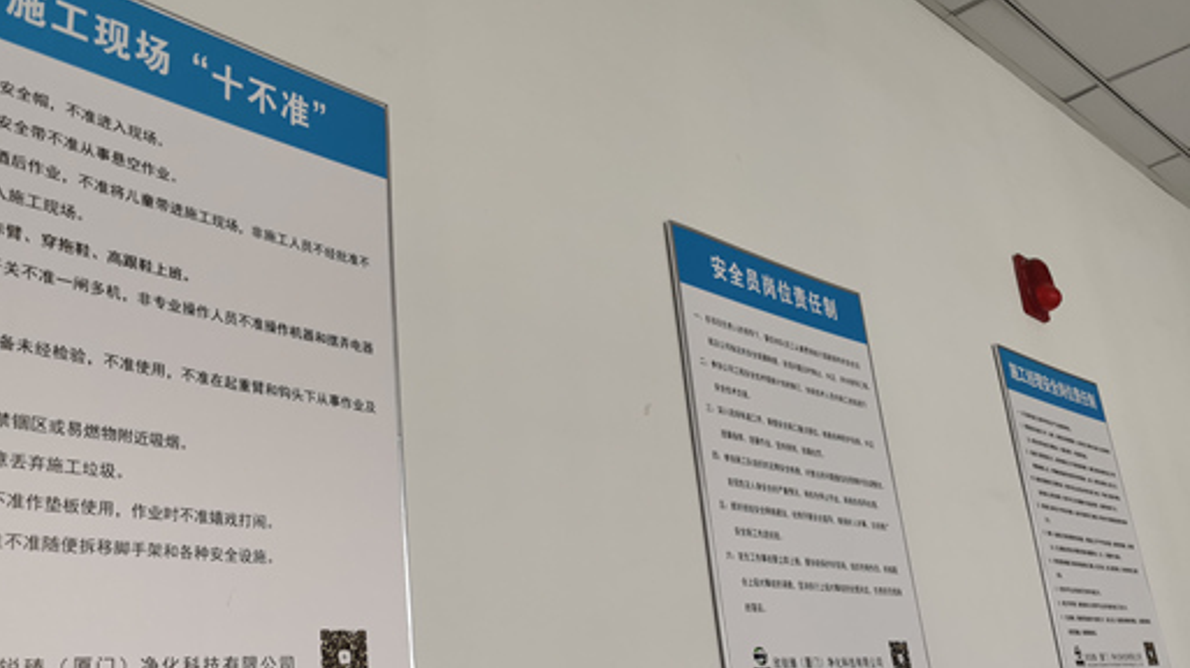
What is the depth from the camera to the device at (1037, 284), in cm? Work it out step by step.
Opposite edges: (1030, 257), (1046, 323)
Actual span across the line of sight ≈ 14.9 cm
Apparent span = √((1046 − 1030)² + (323 − 257)²) = 68 px
Focal length ≈ 1090 px
Depth = focal length × actual span / apparent span = 1090 × 14.9 / 68 = 238.8 cm
